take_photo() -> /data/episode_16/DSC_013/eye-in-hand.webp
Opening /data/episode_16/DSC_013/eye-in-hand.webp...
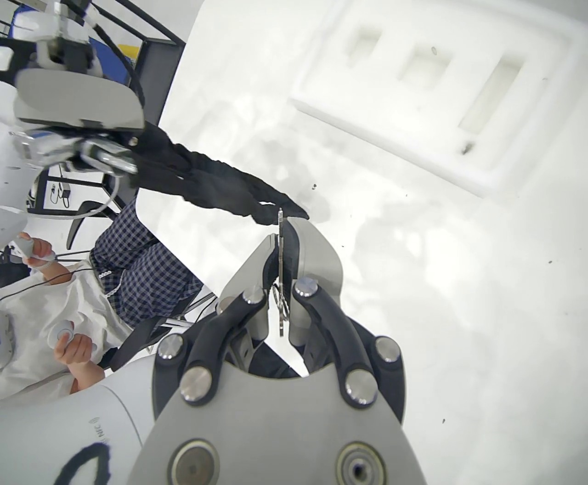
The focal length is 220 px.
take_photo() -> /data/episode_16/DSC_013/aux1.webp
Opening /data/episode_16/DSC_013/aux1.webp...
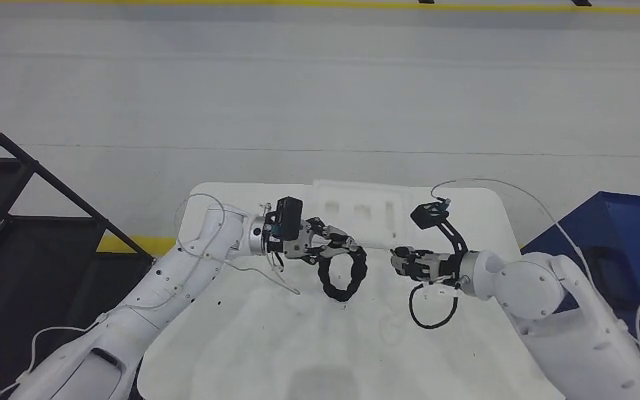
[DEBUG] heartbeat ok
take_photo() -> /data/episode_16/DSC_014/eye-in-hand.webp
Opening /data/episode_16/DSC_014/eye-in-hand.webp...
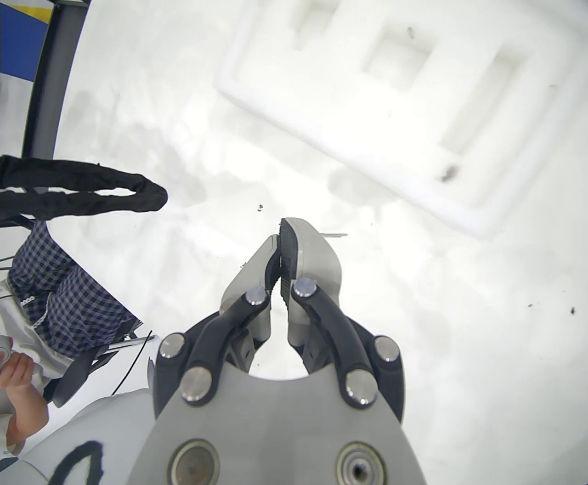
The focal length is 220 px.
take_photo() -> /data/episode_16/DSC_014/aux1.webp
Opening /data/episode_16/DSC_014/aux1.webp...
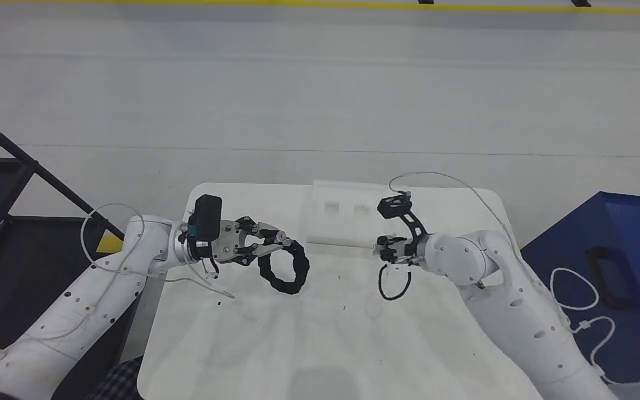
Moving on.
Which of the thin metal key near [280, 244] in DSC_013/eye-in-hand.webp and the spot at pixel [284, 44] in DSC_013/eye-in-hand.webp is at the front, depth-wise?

The thin metal key near [280, 244] in DSC_013/eye-in-hand.webp.

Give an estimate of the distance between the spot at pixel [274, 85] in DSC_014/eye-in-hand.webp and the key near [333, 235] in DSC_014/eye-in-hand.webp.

177 millimeters.

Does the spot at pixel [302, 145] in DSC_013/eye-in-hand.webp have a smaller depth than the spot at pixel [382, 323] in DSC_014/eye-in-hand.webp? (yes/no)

No.

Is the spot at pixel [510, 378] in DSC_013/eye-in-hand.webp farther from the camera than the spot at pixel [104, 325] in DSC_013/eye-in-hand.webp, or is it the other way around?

The spot at pixel [104, 325] in DSC_013/eye-in-hand.webp.

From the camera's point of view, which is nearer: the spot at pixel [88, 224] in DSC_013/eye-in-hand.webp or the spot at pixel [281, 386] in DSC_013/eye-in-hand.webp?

The spot at pixel [281, 386] in DSC_013/eye-in-hand.webp.

